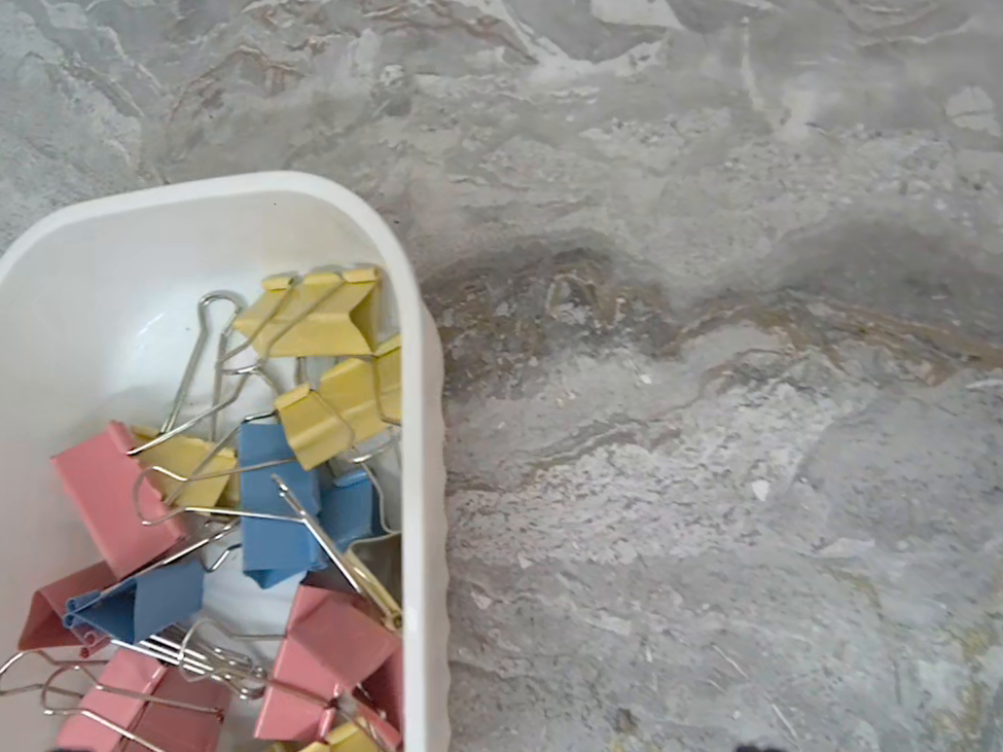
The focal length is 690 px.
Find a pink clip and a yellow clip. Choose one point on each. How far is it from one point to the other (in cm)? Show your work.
Pink clip: pixel (112, 492), depth ~ 25.2 cm
Yellow clip: pixel (318, 320), depth ~ 23.7 cm
Gap across the image ~ 9.6 cm
Depth gap = 25.2 - 23.7 = 1.5 cm
Distance = sqrt(gap across the image**2 + depth gap**2) = sqrt(9.6**2 + 1.5**2) = 9.7 cm
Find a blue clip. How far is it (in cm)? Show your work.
Position in the image: (277, 543)
Opposite edges: (276, 420), (284, 579)
Size in the image = sqrt((284 - 276)**2 + (579 - 420)**2) = 159 px
Physical size ~ 5.3 cm
Depth = focal length * physical size / size in the image = 690 * 5.3 / 159 = 23.0 cm
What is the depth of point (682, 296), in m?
0.229
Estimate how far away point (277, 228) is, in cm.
23.0
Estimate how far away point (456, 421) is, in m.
0.248
